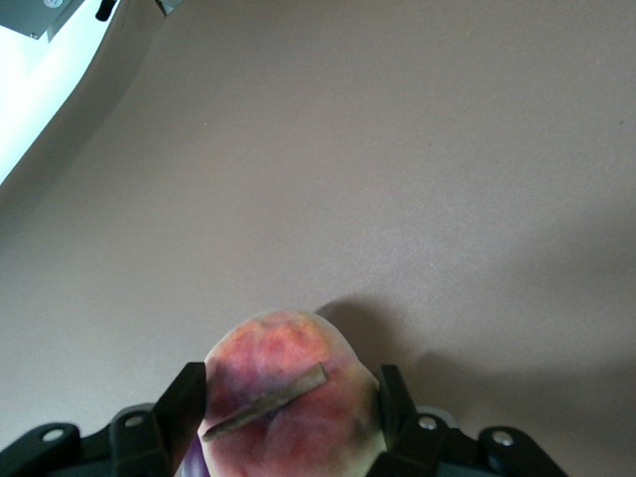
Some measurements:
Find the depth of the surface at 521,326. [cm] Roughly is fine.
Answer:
15 cm
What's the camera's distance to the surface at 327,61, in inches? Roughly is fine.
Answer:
8 in
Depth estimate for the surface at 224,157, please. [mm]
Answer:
234 mm
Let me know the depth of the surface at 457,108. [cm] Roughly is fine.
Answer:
17 cm
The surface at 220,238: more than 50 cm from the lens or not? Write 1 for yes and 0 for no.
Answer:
0
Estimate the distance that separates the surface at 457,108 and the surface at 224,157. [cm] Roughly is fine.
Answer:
14 cm
